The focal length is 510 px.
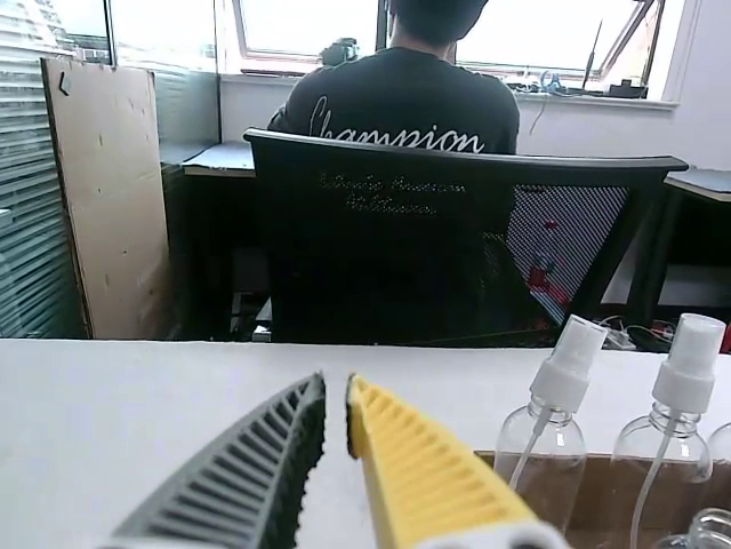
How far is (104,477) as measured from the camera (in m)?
0.350

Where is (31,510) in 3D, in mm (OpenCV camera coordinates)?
(-209, 146, 319)

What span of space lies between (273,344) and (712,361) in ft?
1.304

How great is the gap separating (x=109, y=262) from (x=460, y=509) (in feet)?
4.488

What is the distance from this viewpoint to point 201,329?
81.64 inches

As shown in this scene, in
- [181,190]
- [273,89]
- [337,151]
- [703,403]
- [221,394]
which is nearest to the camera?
[703,403]

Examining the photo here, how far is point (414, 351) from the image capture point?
21.16 inches

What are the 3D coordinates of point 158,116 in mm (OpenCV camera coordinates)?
(-675, -516, 1673)

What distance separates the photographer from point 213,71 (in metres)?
2.382

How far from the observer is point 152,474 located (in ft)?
1.170

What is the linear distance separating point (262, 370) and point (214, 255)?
5.689 feet

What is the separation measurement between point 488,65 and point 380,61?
6.930ft

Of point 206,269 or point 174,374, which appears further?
point 206,269

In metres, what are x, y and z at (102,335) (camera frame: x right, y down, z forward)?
(-0.641, 0.145, 1.253)

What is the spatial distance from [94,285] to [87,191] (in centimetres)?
21.7

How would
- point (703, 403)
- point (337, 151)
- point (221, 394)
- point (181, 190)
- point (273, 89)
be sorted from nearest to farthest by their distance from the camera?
point (703, 403)
point (221, 394)
point (337, 151)
point (181, 190)
point (273, 89)

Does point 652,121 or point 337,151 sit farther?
point 652,121

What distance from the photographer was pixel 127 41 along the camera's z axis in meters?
1.410

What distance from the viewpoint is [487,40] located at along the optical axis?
9.036 feet

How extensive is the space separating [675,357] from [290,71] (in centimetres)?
269.7

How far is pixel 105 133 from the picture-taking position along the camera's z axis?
1240 mm

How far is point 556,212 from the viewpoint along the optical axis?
64.0 centimetres

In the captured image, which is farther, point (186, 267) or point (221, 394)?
point (186, 267)
